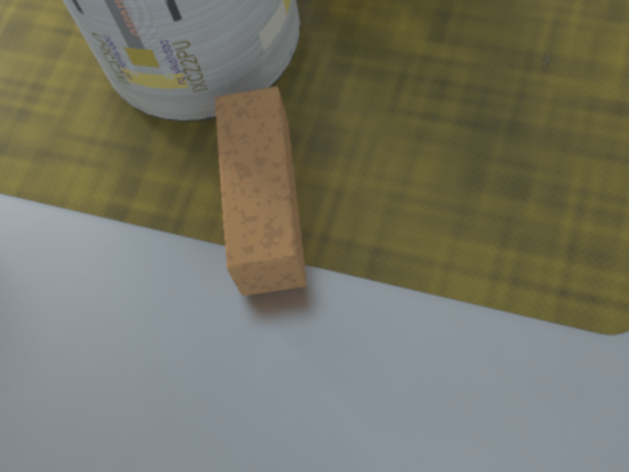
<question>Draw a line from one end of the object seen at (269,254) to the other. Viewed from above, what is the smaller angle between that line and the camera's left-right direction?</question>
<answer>~84 deg</answer>
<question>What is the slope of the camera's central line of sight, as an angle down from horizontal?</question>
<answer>~63 deg</answer>
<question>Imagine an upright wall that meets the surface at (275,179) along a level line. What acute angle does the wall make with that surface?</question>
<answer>~90 deg</answer>
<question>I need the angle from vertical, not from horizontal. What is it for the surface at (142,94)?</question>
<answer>~0 deg</answer>
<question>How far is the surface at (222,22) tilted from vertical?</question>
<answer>~0 deg</answer>
